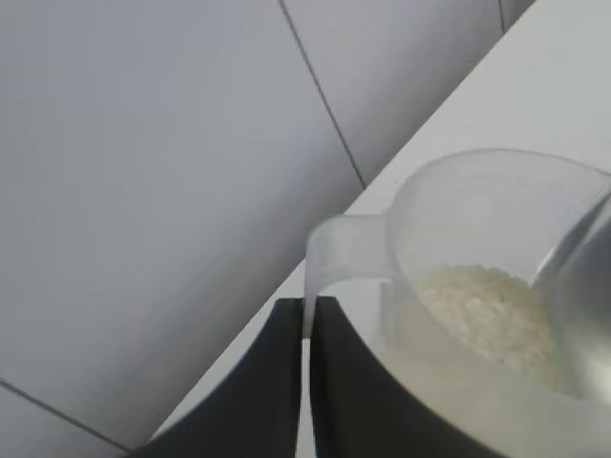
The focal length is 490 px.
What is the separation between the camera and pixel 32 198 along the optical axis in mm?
347

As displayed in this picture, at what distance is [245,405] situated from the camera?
0.239 feet

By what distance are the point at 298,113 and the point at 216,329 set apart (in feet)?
0.79

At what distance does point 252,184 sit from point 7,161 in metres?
0.21

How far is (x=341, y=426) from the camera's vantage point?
68 mm

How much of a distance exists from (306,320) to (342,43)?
43.5 cm

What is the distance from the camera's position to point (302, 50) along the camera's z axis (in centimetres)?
46.2

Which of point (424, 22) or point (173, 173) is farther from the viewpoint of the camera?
point (424, 22)

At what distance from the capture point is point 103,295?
0.41 metres

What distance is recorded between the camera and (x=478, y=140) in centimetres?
48.0

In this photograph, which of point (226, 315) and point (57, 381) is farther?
point (226, 315)

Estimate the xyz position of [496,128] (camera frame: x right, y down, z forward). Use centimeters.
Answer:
(18.2, -8.7, 48.0)

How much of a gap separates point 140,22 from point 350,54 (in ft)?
0.74

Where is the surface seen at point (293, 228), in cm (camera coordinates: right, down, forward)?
(-2.0, 1.3, 54.2)

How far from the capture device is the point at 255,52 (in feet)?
1.41

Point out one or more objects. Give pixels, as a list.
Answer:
- rice [487,309]

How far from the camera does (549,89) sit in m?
0.48
